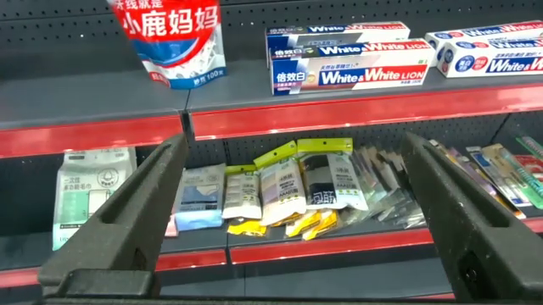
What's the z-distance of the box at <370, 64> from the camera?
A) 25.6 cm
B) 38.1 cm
B

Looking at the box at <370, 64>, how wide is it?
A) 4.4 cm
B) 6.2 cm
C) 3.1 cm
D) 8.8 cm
B

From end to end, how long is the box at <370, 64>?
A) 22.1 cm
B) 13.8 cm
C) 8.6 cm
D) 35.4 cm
A

